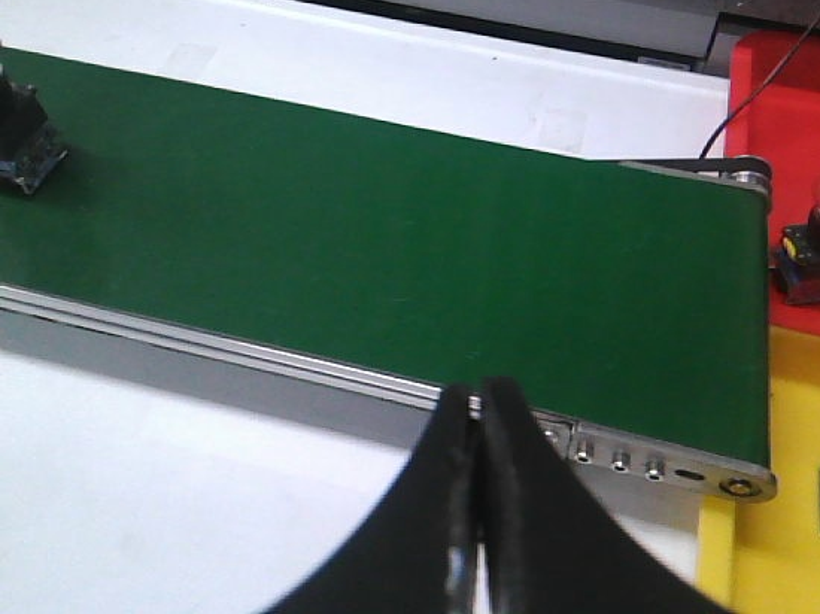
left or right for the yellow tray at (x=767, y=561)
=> right
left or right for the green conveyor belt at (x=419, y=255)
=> left
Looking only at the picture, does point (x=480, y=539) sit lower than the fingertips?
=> yep
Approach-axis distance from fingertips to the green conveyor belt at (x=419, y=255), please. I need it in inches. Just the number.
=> 9
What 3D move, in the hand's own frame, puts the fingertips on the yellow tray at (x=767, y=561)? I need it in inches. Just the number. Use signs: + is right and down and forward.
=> (5, 7, 6)
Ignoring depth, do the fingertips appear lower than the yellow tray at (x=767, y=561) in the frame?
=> nope
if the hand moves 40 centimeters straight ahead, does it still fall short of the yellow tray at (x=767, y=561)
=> nope
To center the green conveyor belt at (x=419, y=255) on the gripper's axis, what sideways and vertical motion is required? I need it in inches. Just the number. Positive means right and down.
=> (-1, 2)
